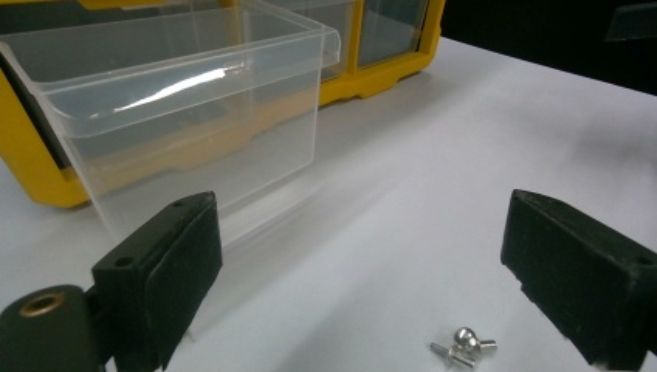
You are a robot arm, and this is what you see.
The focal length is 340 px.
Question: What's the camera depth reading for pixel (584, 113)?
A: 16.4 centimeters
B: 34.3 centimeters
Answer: B

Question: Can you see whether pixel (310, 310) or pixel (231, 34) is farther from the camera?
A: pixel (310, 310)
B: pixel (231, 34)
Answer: B

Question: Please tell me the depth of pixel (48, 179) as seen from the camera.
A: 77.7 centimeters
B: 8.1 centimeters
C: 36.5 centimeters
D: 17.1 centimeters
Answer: D

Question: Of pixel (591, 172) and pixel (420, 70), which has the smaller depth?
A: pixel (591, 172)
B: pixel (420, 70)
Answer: A

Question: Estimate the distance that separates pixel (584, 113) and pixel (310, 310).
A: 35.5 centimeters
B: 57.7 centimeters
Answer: A

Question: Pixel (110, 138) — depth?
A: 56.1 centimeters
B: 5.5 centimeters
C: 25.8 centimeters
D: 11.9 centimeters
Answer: D

